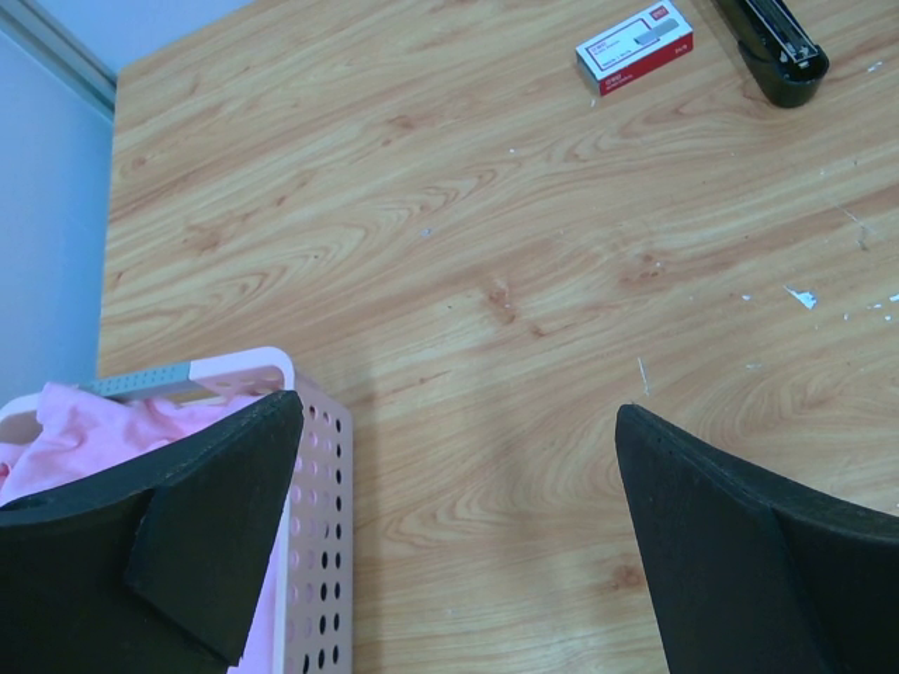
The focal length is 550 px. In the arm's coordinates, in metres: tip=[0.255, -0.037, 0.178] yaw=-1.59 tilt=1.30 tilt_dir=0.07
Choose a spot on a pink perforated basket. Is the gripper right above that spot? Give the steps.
Pink perforated basket: at (313, 548)
Where the gripper would land: (554, 496)
Error right in the picture ≈ -0.110 m
Error up in the picture ≈ -0.029 m
Picture right, in the arm's axes = (cos(yaw), sin(yaw)) = (cos(-1.59), sin(-1.59)) = (-0.019, -1.000)
Picture up, in the arm's axes = (-sin(yaw), cos(yaw)) = (1.000, -0.019)
Move = error right × picture right + error up × picture up = -0.110 × (-0.019, -1.000) + (-0.029) × (1.000, -0.019) = (-0.027, 0.111) m
Target = tip + move = (0.255, -0.037) + (-0.027, 0.111) = (0.228, 0.074) m
Distance to move = √((-0.027)² + 0.111²) = 0.114 m
Lined up (within 0.02 m)? 0.114 ≥ 0.02, so no
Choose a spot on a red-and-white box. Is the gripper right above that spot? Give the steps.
Red-and-white box: at (648, 41)
Where the gripper would land: (554, 496)
Error right in the picture ≈ 0.082 m
Error up in the picture ≈ 0.291 m
Picture right, in the arm's axes = (cos(yaw), sin(yaw)) = (cos(-1.59), sin(-1.59)) = (-0.019, -1.000)
Picture up, in the arm's axes = (-sin(yaw), cos(yaw)) = (1.000, -0.019)
Move = error right × picture right + error up × picture up = 0.082 × (-0.019, -1.000) + 0.291 × (1.000, -0.019) = (0.289, -0.088) m
Target = tip + move = (0.255, -0.037) + (0.289, -0.088) = (0.544, -0.125) m
Distance to move = √(0.289² + (-0.088)²) = 0.302 m
Lined up (within 0.02 m)? 0.302 ≥ 0.02, so no
